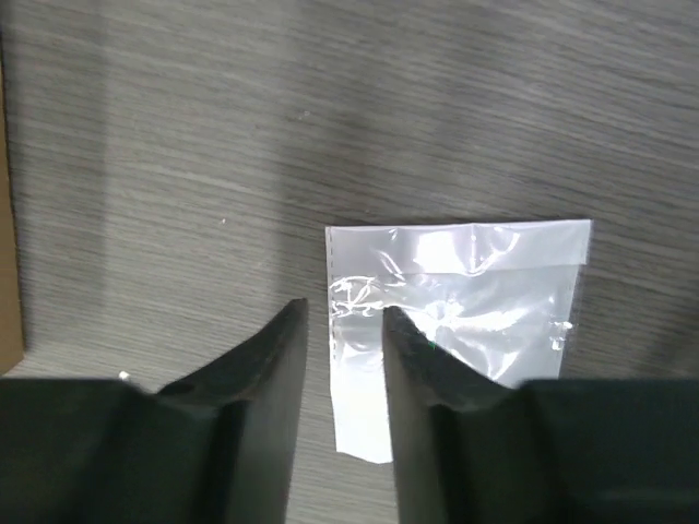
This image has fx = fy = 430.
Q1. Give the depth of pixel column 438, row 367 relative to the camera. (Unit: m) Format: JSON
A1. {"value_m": 0.089}

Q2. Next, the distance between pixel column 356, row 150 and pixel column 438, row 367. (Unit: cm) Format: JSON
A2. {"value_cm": 8.5}

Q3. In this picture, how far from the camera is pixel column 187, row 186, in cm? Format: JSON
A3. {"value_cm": 15.3}

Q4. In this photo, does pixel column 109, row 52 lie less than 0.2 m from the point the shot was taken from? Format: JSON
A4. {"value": true}

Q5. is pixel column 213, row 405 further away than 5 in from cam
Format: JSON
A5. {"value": false}

